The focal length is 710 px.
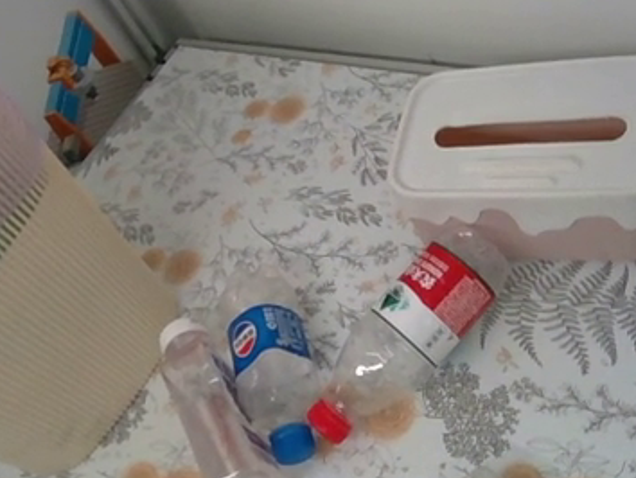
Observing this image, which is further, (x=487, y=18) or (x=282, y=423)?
(x=487, y=18)

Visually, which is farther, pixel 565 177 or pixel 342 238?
pixel 342 238

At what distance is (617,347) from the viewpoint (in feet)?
1.572

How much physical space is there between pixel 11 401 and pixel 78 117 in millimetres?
488

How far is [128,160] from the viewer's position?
80.5 cm

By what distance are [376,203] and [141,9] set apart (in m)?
0.479

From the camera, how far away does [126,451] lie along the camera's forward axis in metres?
0.578

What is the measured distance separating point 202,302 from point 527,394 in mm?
298

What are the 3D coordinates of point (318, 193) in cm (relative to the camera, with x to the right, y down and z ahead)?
(0.1, -4.3, 66.4)

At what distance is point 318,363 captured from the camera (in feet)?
1.830

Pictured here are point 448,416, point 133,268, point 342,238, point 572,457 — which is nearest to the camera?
point 572,457

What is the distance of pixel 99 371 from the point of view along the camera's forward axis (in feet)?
1.830

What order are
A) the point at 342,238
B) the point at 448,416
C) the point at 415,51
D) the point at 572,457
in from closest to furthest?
1. the point at 572,457
2. the point at 448,416
3. the point at 342,238
4. the point at 415,51

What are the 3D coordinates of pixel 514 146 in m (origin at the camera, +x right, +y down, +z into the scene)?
(0.138, -0.065, 0.499)

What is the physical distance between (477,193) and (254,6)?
47.2 centimetres

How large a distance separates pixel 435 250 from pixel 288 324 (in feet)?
0.415

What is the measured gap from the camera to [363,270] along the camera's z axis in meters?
0.594

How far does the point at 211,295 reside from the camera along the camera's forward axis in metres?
0.642

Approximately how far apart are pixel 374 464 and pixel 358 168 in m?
0.281

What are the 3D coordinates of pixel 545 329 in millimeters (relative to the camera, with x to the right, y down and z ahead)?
(162, 65, 505)

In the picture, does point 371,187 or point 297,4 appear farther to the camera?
point 297,4

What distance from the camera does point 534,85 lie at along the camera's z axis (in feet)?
1.717

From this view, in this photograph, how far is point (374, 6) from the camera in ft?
2.410
